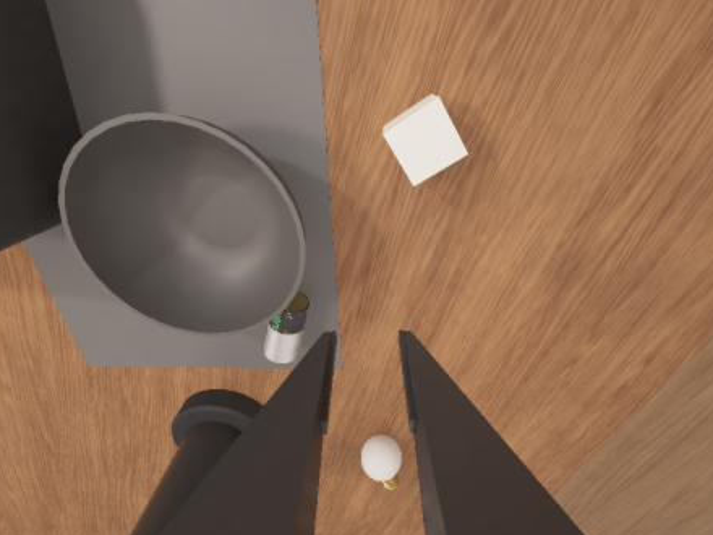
What is the distance between the battery at (287, 331) and the bulb at (381, 459), measured point to point?

Around 15 cm

What is the distance between the spot at pixel (686, 151) and the block at (423, 140), measured point to point?

Around 16 cm

What is the distance between the spot at pixel (67, 86) and the bowl at (183, 224), measured point to point?

Around 10 cm

What is the distance between the spot at pixel (679, 445) and the spot at pixel (263, 378), measured point to point?

Around 162 cm

What is the distance between the spot at pixel (576, 514) and the spot at pixel (115, 252), measured point to point?

Around 195 cm

Does the gap between the lens and the battery at (287, 331) exceed 50 cm? Yes or no?

No

distance camera the block at (423, 140)

Around 17 cm

Tell me how far into the scene the bowl at (183, 224) sits, measured from the camera.

Around 24 cm

